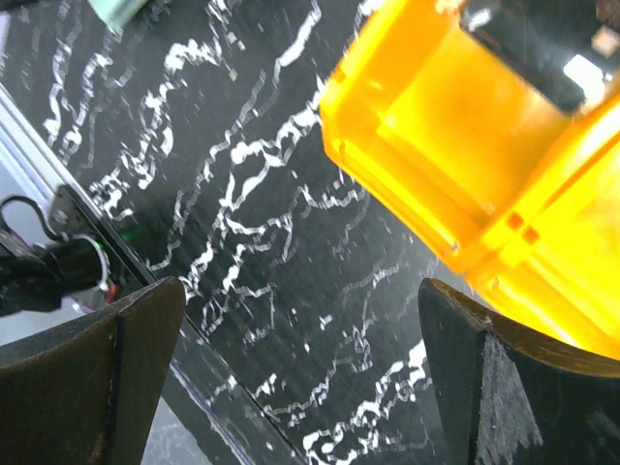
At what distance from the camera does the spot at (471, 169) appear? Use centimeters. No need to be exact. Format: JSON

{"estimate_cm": 27}

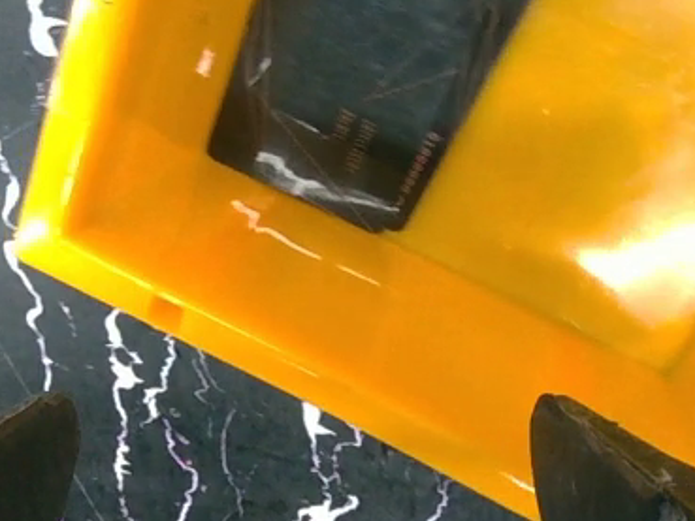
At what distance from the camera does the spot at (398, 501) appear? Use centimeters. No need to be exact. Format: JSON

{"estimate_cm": 26}

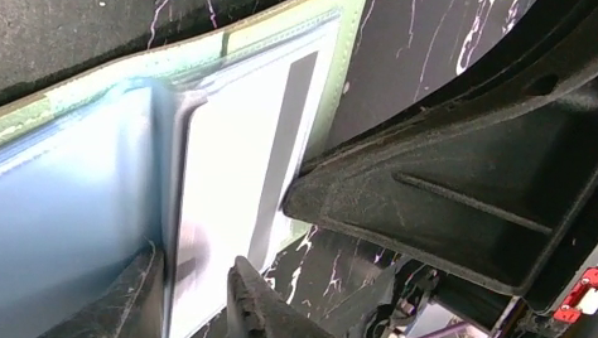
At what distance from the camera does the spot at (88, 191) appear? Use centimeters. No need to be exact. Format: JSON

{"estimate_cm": 11}

